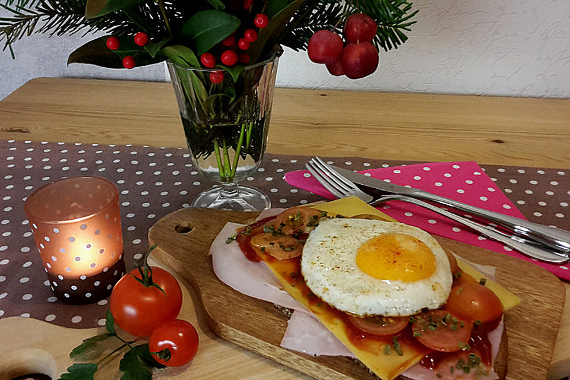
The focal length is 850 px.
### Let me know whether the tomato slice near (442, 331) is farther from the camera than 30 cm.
Yes

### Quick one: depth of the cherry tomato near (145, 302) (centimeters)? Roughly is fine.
Approx. 54 cm

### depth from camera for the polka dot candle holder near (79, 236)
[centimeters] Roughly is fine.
Approx. 56 cm

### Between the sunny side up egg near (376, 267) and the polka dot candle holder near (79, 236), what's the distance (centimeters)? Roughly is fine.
Approx. 20 cm

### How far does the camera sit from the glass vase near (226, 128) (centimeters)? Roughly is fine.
Approx. 64 cm

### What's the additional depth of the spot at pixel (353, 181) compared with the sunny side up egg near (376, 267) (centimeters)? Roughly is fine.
Approx. 15 cm

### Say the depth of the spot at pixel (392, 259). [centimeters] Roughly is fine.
Approx. 56 cm

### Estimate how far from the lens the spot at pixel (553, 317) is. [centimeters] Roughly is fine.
Approx. 56 cm

